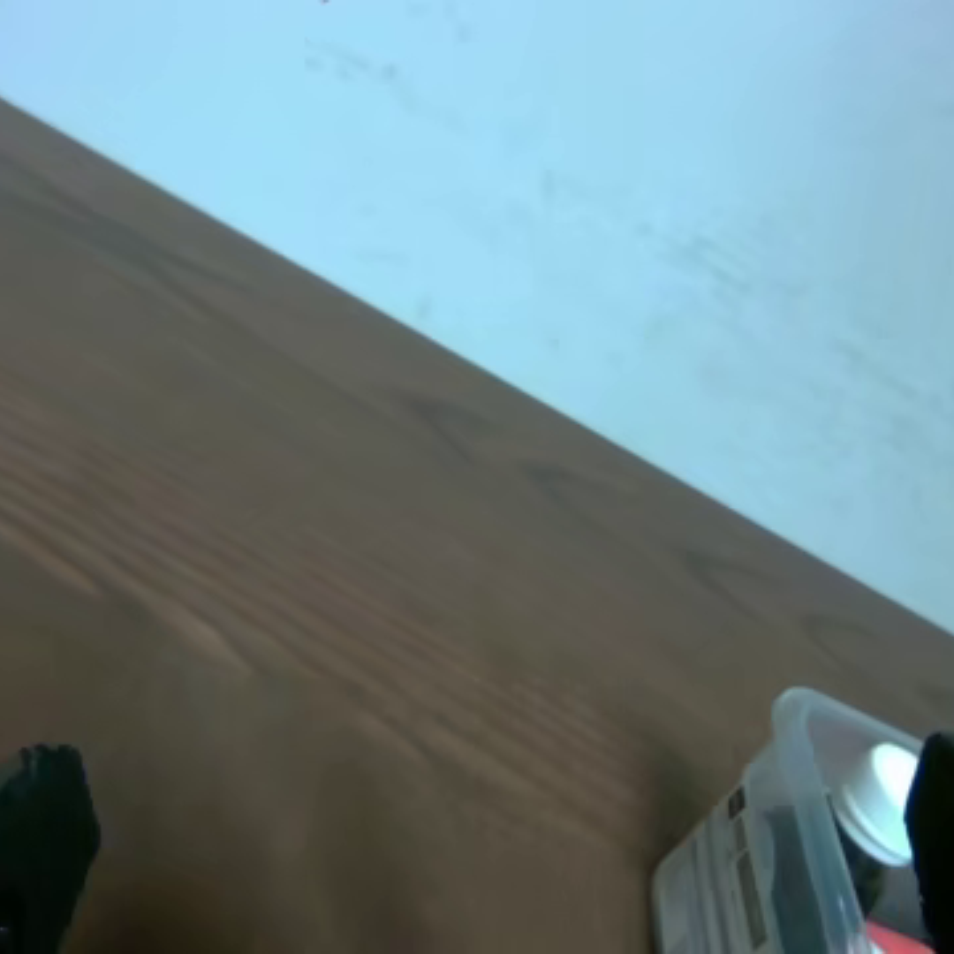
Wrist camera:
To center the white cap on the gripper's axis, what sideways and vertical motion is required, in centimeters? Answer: right by 11.6 / down by 12.3
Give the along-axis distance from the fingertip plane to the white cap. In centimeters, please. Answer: 11.5
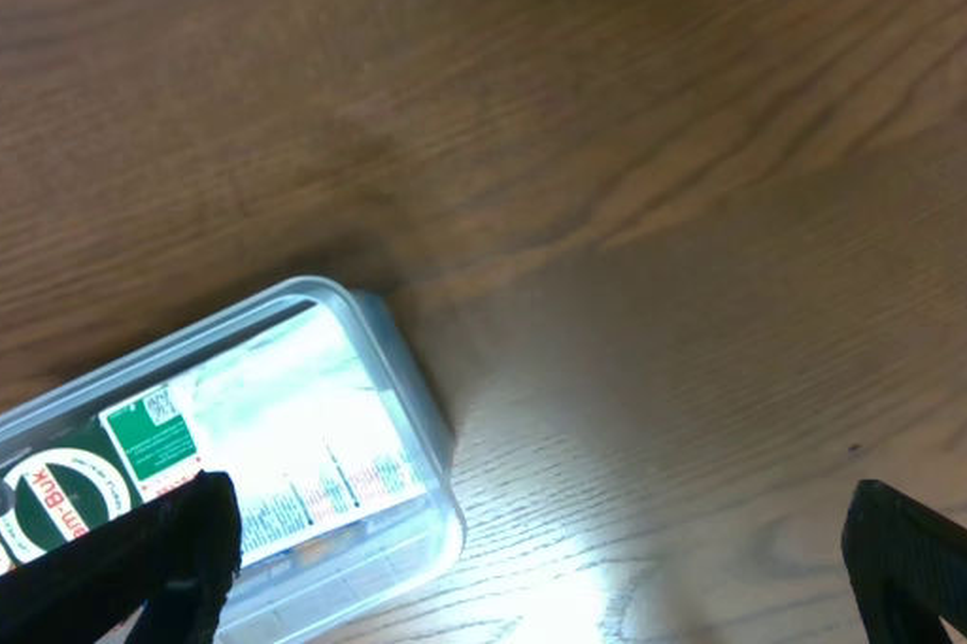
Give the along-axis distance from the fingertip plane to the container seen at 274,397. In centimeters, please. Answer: 15.8
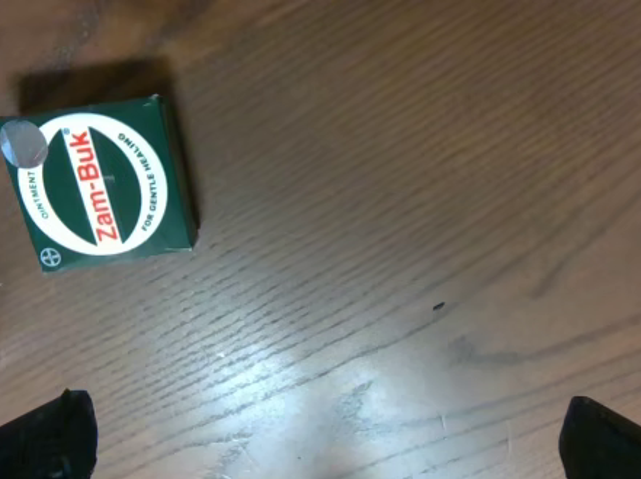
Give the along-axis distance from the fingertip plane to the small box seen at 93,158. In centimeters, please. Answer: 10.4
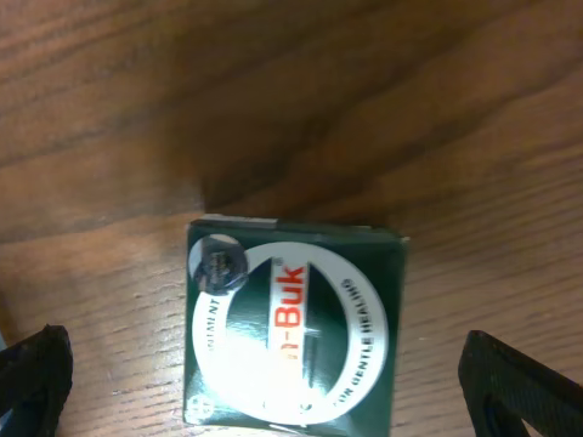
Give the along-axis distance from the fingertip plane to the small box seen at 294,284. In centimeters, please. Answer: 1.9
